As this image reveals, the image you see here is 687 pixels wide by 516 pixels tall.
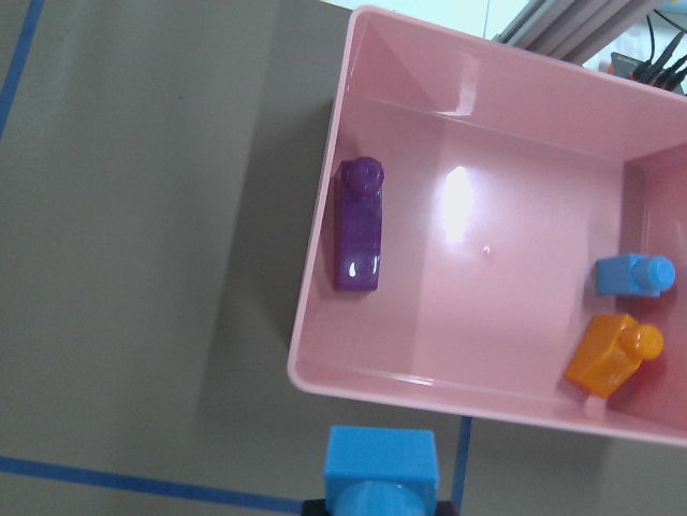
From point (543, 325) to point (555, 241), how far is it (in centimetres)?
7.3

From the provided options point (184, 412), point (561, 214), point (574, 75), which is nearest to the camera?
point (574, 75)

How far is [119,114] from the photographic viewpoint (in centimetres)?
38.9

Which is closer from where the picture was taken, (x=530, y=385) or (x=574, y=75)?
(x=574, y=75)

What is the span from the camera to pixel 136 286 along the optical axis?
37.4 centimetres

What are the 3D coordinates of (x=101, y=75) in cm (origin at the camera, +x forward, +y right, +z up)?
(39.0, -19.0, 14.5)

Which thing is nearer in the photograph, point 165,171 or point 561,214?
point 165,171

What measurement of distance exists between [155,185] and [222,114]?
0.256 ft

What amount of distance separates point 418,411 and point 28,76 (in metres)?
0.40

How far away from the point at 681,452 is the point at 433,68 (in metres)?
0.38

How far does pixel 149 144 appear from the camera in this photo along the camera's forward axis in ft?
1.28

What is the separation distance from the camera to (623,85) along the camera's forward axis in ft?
1.14

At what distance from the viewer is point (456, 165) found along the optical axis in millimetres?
422

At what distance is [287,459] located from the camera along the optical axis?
37.5 cm

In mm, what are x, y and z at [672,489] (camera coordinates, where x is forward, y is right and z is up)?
(418, 277, -193)

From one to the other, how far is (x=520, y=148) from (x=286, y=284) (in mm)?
232

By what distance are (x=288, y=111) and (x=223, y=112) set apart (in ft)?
0.17

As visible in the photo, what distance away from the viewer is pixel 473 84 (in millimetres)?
378

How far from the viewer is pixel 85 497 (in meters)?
0.35

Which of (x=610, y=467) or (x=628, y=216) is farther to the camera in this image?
(x=628, y=216)

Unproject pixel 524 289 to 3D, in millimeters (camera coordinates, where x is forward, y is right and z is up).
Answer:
(419, 151, -24)

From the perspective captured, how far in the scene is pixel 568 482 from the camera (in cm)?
40.5

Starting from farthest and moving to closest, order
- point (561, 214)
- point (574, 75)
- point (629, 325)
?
point (561, 214), point (629, 325), point (574, 75)
